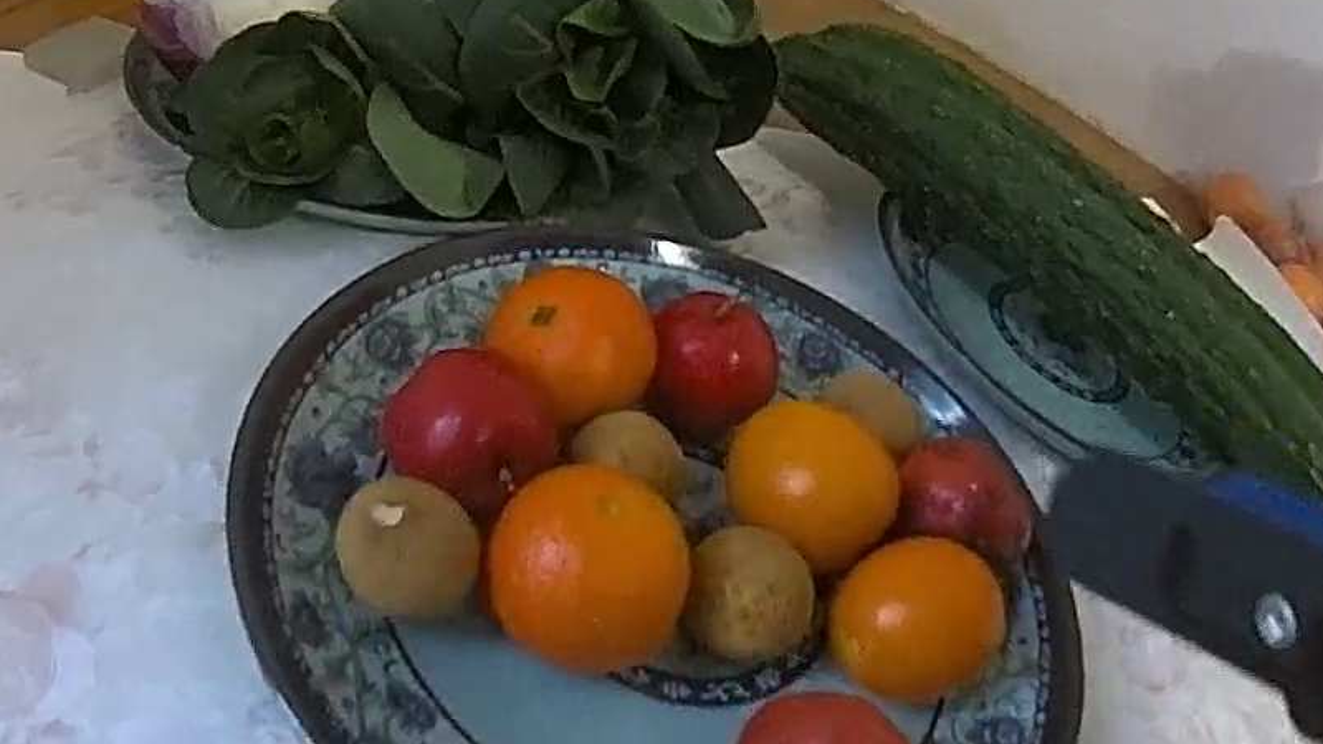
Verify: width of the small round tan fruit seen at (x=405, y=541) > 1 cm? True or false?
True
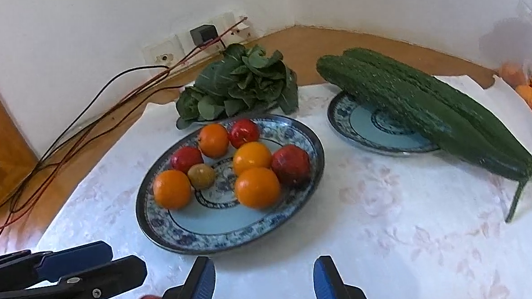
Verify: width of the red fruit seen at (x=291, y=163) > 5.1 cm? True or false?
False
